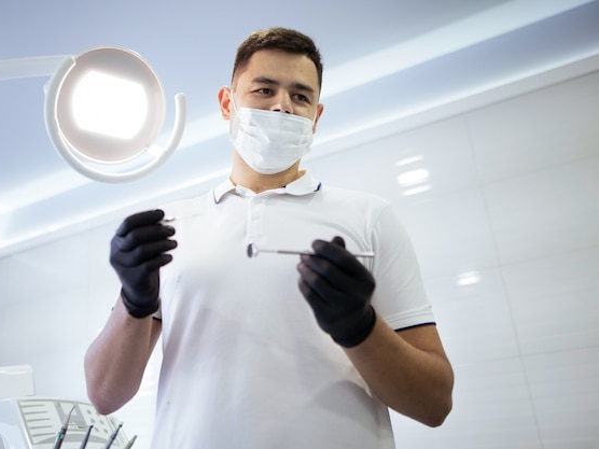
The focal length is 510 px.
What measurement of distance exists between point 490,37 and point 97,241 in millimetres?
2346

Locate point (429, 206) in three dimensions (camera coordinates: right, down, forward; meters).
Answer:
(0.55, -0.08, 2.18)

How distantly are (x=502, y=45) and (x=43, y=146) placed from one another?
7.09 feet

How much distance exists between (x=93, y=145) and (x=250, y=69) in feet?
1.40

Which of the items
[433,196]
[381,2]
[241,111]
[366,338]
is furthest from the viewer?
[433,196]

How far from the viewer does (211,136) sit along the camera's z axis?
255 centimetres

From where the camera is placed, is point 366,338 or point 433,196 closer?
point 366,338

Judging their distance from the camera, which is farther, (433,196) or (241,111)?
(433,196)

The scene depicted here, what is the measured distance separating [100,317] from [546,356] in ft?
7.31

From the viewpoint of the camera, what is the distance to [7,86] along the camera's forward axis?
6.93ft

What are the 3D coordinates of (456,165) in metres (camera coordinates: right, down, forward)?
(0.67, -0.25, 2.17)

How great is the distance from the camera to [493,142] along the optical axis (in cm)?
213

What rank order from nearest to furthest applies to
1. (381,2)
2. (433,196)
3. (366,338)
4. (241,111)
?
(366,338) < (241,111) < (381,2) < (433,196)

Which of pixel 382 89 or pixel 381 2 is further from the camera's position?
pixel 382 89

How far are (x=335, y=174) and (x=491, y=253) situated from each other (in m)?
0.83

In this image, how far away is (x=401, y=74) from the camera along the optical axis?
84.9 inches

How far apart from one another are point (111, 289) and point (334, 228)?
7.53 ft

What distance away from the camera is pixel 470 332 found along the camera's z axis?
1953mm

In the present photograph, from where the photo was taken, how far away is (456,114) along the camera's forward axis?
7.29 ft

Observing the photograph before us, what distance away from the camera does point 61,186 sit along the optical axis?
2.89 metres

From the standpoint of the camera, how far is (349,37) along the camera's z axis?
2025mm

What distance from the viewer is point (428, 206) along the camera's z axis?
2.18 metres

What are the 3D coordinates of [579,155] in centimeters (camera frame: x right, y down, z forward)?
(108, -27, 196)
